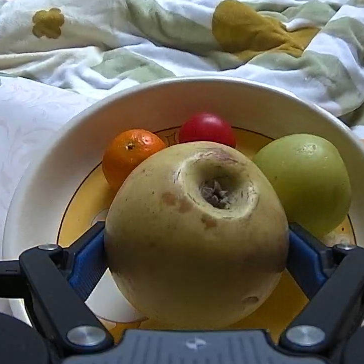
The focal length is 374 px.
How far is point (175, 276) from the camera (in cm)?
10.1
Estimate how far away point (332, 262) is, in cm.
9.3
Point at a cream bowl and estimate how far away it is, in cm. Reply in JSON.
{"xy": [40, 182], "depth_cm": 18.2}
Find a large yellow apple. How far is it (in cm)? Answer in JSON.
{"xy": [197, 227], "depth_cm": 10.0}
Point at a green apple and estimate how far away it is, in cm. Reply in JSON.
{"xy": [304, 175], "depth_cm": 15.9}
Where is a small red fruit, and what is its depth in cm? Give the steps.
Location: (207, 129)
Opposite edges: (181, 127), (232, 131)
Size in pixels = √((232 − 181)² + (131 − 127)²) = 51 px
Actual size ≈ 2.9 cm
Distance from the camera = focal length × actual size / size in pixels = 374 × 2.9 / 51 = 21.3 cm
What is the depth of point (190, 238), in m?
0.100
